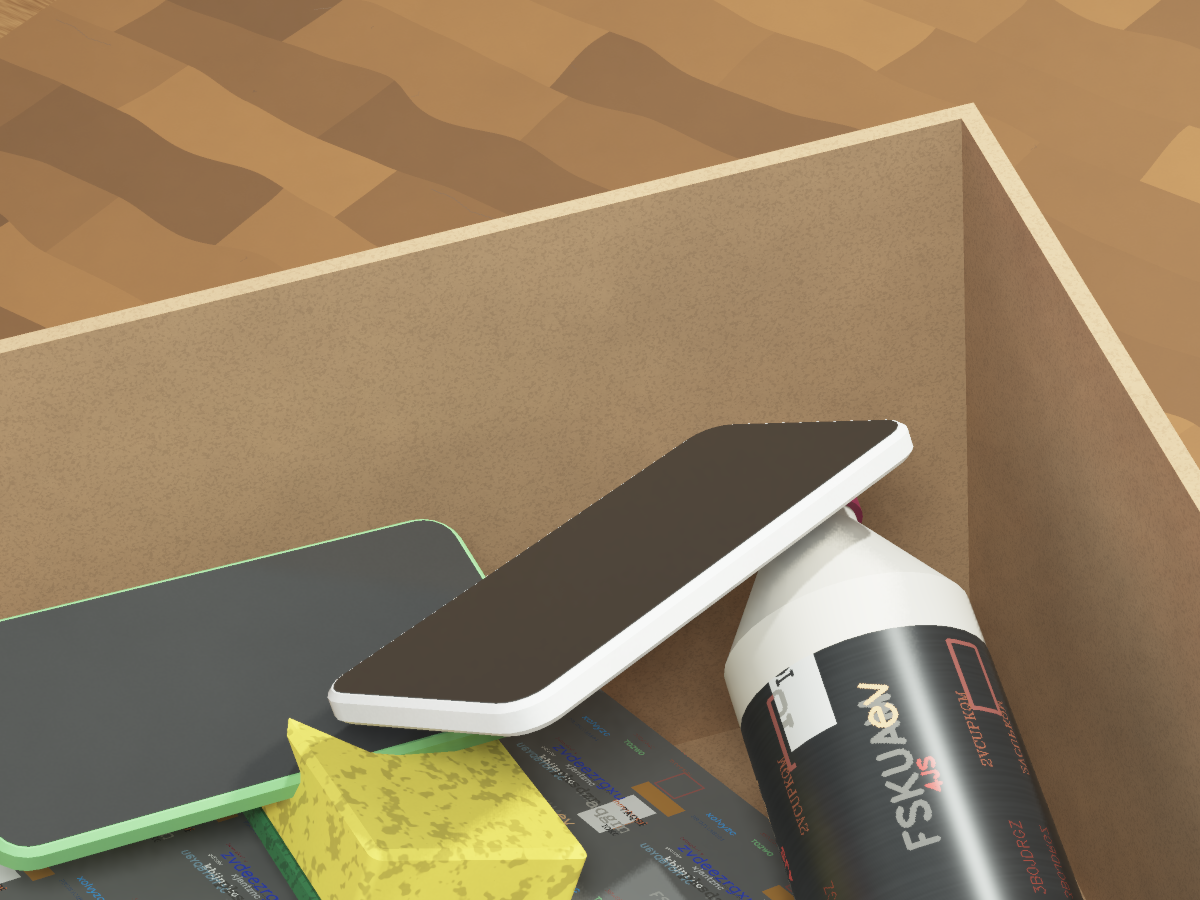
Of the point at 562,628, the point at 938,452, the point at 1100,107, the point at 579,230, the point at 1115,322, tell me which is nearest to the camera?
the point at 562,628

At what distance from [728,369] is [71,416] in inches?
7.15

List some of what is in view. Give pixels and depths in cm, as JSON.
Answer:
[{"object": "bottle", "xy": [885, 731], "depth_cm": 70.3}]

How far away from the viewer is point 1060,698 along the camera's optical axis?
32.58 inches

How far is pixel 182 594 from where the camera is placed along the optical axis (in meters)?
0.744

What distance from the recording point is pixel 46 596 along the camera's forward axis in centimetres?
80.5

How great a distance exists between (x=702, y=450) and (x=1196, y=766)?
0.152 meters

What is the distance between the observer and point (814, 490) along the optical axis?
0.715m

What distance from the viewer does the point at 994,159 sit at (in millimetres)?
764

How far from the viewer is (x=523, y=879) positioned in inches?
27.60

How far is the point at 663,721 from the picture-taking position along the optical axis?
0.906 m

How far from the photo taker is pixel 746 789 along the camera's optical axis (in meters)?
0.899

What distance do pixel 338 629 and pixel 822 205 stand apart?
173 millimetres

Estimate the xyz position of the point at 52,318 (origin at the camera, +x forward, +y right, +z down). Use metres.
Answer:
(1.101, -0.206, -0.049)

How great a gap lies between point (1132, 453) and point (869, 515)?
173mm

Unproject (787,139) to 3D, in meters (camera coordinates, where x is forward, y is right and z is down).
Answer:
(1.136, 0.073, -0.120)

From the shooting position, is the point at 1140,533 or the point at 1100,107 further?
the point at 1100,107

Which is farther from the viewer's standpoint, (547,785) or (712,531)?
(547,785)
